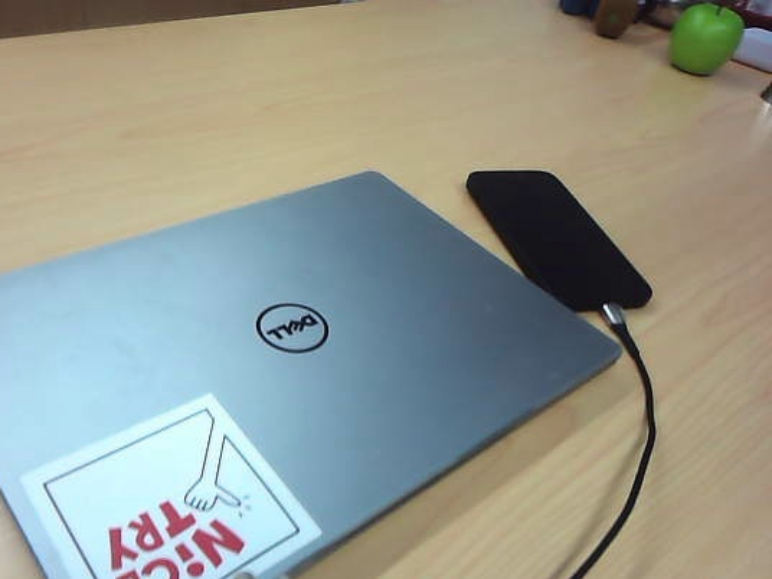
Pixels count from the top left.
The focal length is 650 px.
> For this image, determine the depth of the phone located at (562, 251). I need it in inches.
18.6
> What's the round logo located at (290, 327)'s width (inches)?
1.5
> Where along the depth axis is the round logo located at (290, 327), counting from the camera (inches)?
14.1
